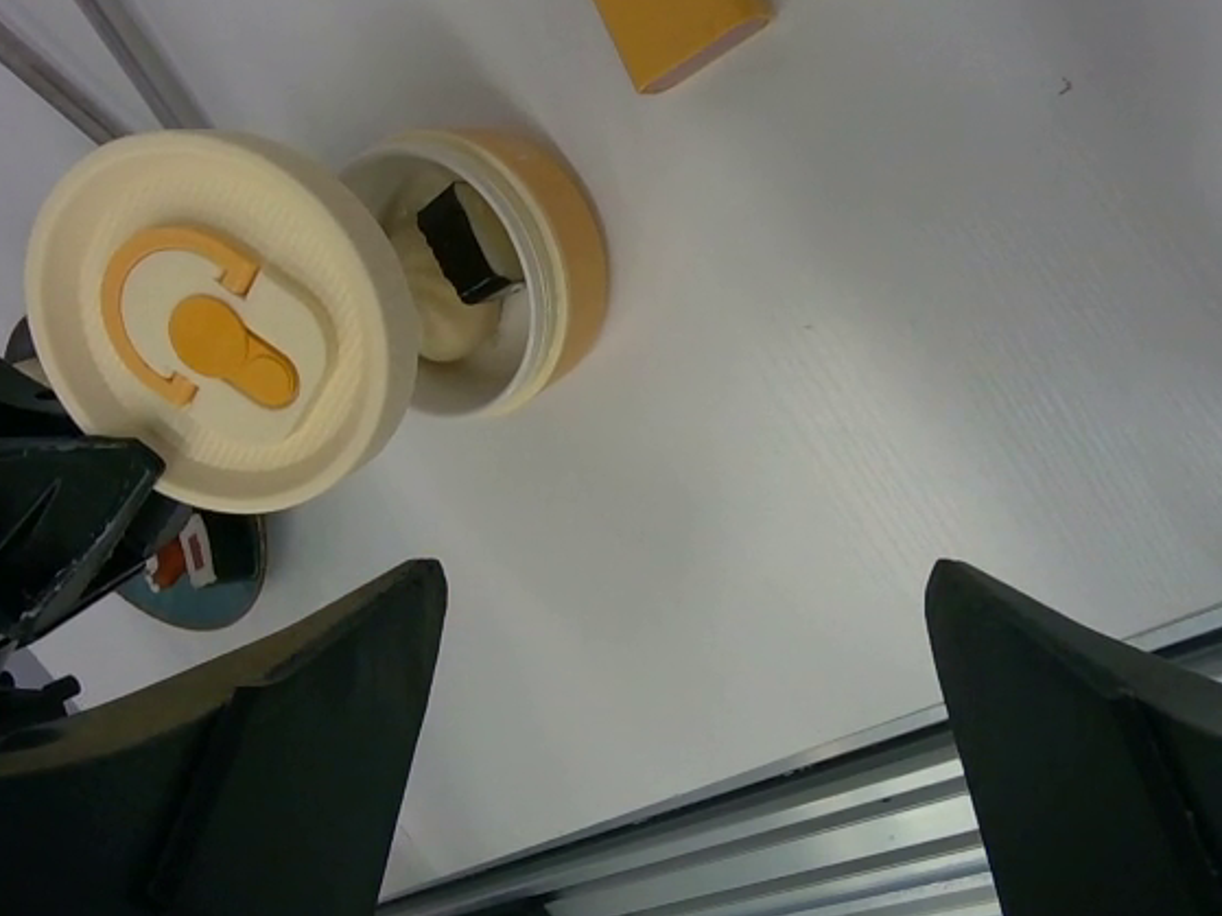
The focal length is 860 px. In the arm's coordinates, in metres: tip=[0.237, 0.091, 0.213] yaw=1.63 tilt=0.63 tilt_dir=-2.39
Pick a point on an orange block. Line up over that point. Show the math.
Orange block: pixel (676, 1)
Going straight down, the gripper lands at: (921, 326)
Offset right in the image: about -0.084 m
Offset up in the image: about 0.109 m
Image right, in the arm's axes = (cos(yaw), sin(yaw)) = (cos(1.63), sin(1.63)) = (-0.059, 0.998)
Image up, in the arm's axes = (-sin(yaw), cos(yaw)) = (-0.998, -0.059)
Move = offset right * image right + offset up * image up = -0.084 * (-0.059, 0.998) + 0.109 * (-0.998, -0.059) = (-0.104, -0.090) m
Target = tip + move = (0.237, 0.091) + (-0.104, -0.090) = (0.133, 0.001) m
Length of the move = sqrt((-0.104)^2 + (-0.090)^2) = 0.138 m
Lined up already (within 0.02 m)? 0.138 >= 0.02, so no
